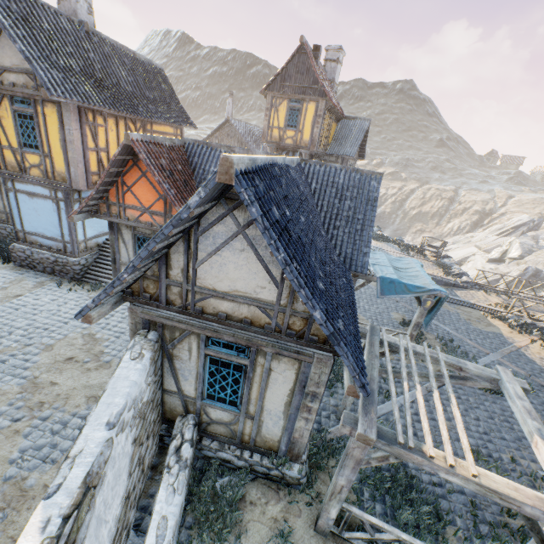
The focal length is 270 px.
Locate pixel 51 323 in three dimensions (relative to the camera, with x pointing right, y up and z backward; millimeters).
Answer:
(-7622, -1777, -9398)

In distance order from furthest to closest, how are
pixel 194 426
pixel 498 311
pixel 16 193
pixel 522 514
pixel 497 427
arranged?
1. pixel 498 311
2. pixel 16 193
3. pixel 497 427
4. pixel 194 426
5. pixel 522 514

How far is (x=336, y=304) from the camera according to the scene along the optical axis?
16.5 feet

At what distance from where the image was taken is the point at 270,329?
199 inches

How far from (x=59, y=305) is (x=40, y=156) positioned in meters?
5.75

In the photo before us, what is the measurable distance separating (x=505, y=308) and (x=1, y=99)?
26260 millimetres

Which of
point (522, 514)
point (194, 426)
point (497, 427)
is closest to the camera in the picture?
point (522, 514)

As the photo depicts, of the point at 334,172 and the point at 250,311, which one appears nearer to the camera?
the point at 250,311

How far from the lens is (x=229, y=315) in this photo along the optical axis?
5172 mm

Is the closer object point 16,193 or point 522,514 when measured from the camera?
point 522,514

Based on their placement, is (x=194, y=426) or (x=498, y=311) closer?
(x=194, y=426)

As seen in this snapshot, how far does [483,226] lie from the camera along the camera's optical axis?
56062mm

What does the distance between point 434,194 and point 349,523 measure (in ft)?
251

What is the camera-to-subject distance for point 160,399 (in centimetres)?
590

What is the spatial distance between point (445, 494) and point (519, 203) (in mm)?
78740

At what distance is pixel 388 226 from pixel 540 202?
113ft

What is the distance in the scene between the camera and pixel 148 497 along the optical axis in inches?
213

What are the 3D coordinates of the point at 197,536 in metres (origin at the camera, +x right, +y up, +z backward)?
(-1.34, -4.78, -4.91)

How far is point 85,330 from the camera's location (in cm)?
936

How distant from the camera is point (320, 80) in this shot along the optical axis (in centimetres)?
1709

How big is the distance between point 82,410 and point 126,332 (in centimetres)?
308

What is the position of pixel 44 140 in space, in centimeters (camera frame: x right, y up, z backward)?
(-848, 490, -1014)

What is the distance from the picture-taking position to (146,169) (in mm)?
8891
